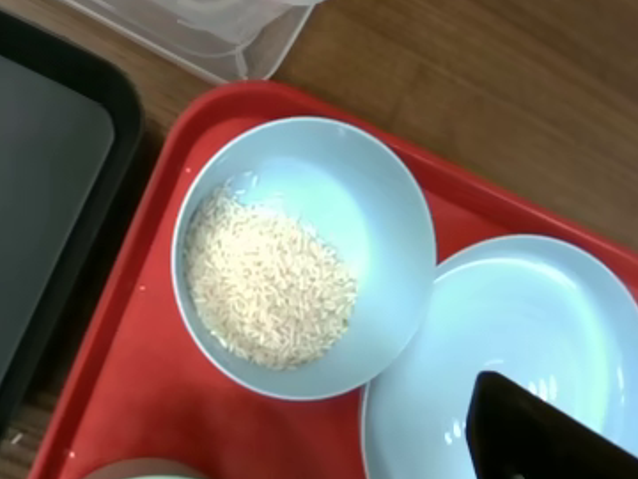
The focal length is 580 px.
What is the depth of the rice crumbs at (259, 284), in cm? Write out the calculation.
Real size ~ 8.8 cm
Edges: (186, 253), (349, 324)
Size in pixels = sqrt((349 - 186)**2 + (324 - 253)**2) = 178 px
Distance = focal length * real size / size in pixels = 580 * 8.8 / 178 = 28.7 cm
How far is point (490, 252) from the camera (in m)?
0.310
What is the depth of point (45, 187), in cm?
26.2
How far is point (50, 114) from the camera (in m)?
0.263
